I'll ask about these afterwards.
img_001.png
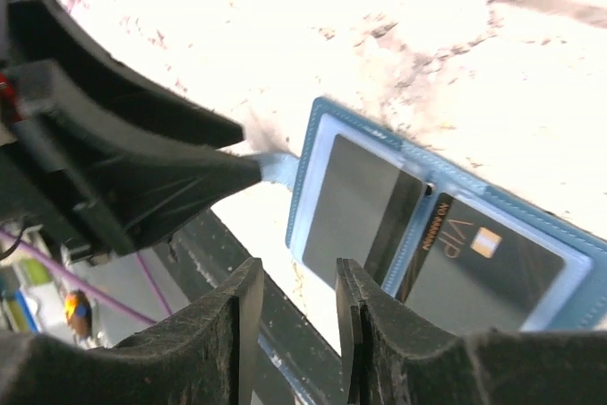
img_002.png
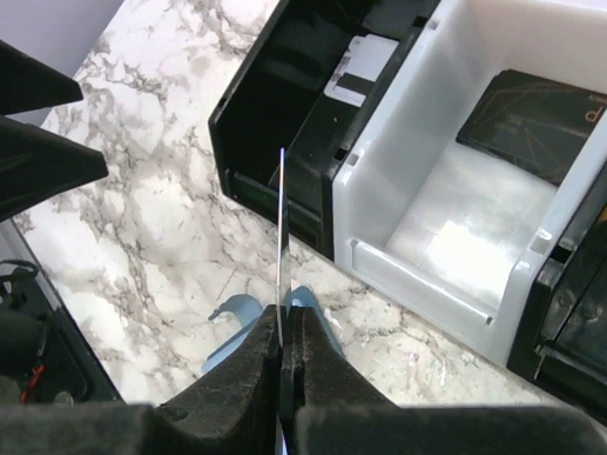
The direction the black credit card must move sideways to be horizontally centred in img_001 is left.
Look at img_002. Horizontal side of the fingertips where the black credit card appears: right
